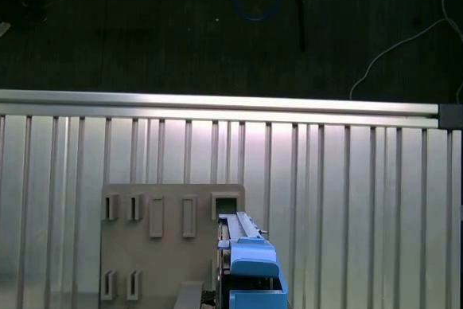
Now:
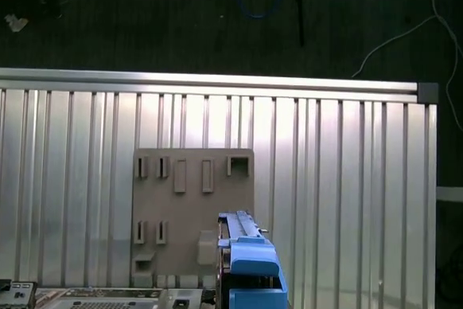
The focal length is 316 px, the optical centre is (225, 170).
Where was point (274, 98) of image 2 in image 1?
[269, 123]
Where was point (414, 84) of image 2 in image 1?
[435, 106]
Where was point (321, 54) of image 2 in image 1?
[323, 60]
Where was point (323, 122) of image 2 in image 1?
[327, 151]
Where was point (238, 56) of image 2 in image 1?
[234, 63]
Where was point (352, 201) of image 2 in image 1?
[362, 245]
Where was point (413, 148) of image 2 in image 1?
[433, 182]
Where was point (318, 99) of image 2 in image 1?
[321, 125]
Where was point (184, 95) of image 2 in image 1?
[161, 119]
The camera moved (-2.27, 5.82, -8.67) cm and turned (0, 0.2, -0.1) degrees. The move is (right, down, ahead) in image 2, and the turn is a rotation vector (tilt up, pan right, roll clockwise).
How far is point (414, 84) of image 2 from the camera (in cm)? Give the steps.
Same point in image 1: (435, 106)
Lens distortion: small
Corrected for the turn = (435, 106) rotated by (0, -0.2, 0.1) degrees = (434, 107)
Disparity in y = 107 - 84 = 23 px
Pixels from centre = 107 - 170 = -63 px
Depth = (focal length * move down - pixels from centre * move ahead) / disparity = (316 * 5.82 - (-63) * (-8.67)) / 23 = (1839.12 - 546.21) / 23 = 1292.91 / 23 = 56.2 cm
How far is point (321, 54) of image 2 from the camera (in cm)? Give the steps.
Same point in image 1: (323, 60)
Lens distortion: small
Corrected for the turn = (323, 60) rotated by (0, -0.2, 0.1) degrees = (322, 60)
Disparity in y = 60 - 54 = 6 px, too small to triangulate
Estimated depth: about 136.6 cm
